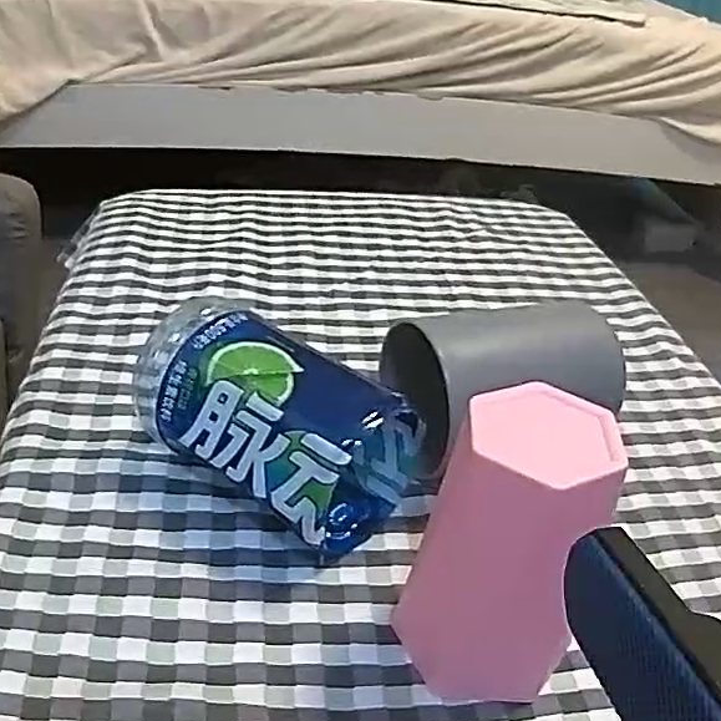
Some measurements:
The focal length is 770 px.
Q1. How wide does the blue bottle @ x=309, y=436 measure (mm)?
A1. Roughly 59 mm

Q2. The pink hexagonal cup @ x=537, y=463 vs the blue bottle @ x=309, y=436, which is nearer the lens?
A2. The pink hexagonal cup

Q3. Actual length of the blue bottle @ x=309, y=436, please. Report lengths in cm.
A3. Roughly 12.1 cm

